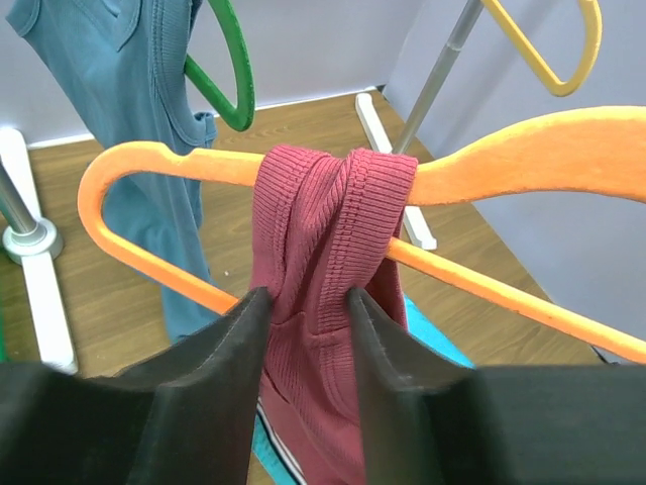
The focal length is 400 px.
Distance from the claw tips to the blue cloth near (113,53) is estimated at twenty-seven centimetres.
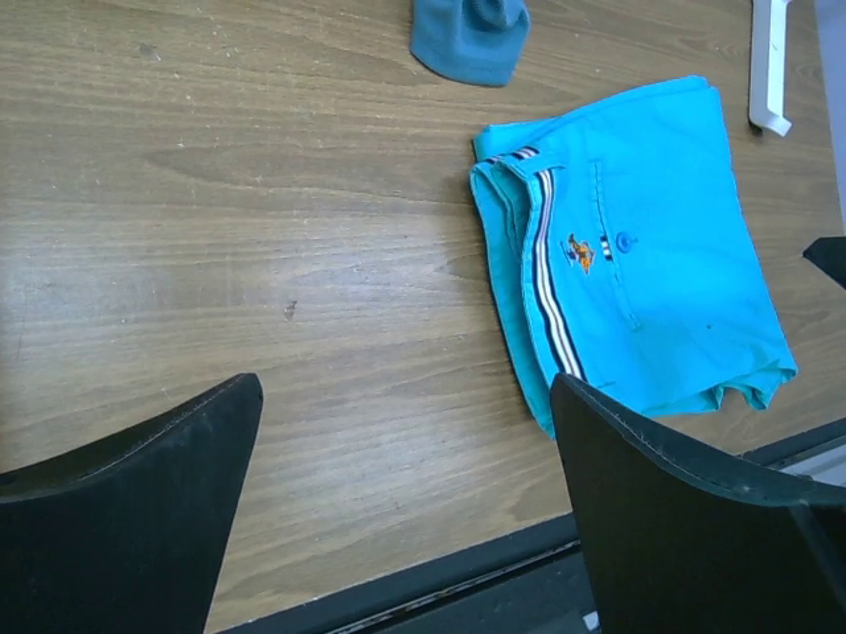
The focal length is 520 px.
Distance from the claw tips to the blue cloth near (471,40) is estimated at twenty-nine centimetres.
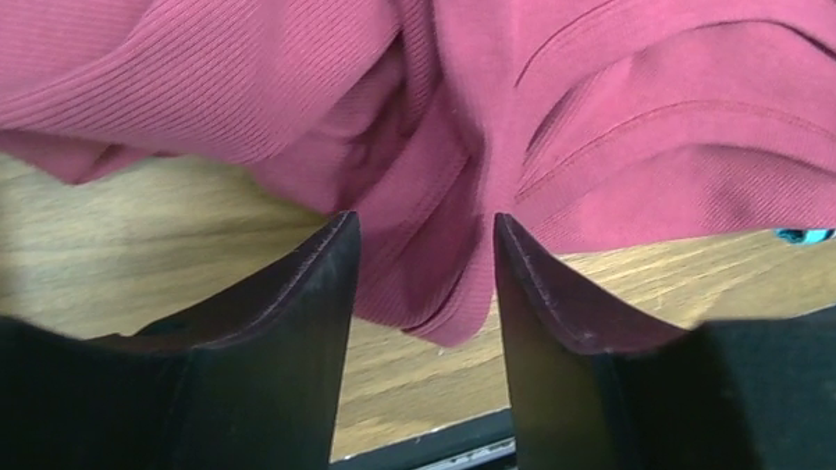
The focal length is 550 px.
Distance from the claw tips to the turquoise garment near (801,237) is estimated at eighteen centimetres.
